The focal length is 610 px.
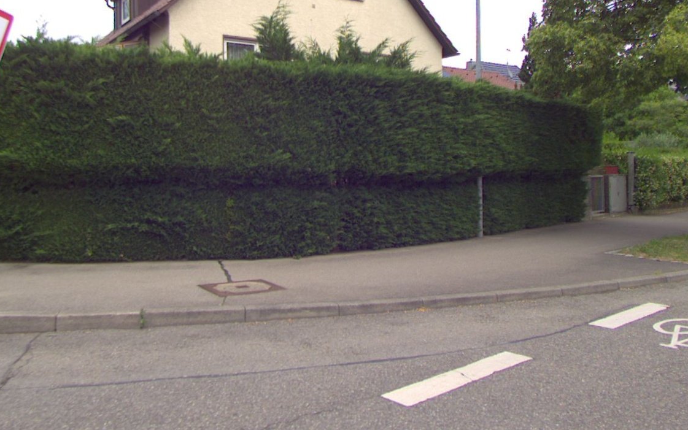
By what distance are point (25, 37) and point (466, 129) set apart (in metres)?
7.44

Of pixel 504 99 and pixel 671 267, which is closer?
pixel 671 267

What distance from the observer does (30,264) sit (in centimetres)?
800

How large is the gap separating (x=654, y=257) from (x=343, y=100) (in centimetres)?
535

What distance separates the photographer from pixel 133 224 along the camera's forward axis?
8349mm

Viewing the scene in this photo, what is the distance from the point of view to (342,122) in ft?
30.6

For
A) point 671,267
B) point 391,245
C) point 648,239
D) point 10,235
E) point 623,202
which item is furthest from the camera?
point 623,202

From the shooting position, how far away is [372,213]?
10195 mm

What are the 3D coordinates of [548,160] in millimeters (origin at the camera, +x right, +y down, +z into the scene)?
(4496, -1189, 13883)

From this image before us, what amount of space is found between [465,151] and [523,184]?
327 centimetres

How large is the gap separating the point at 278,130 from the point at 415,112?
261 cm

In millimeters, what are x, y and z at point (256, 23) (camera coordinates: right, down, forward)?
(-1380, -2931, 9376)

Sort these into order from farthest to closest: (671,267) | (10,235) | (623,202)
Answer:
(623,202) → (671,267) → (10,235)

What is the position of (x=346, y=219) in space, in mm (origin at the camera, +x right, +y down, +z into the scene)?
(23, 57, 9865)

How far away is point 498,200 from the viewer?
1289cm

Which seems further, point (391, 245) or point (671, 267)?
point (391, 245)

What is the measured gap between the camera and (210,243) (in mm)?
8786

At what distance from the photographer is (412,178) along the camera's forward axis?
10.8m

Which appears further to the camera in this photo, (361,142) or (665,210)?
(665,210)

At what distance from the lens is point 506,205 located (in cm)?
1314

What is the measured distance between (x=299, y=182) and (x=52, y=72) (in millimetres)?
3859

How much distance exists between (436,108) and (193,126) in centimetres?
437

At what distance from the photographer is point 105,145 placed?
7.87 meters
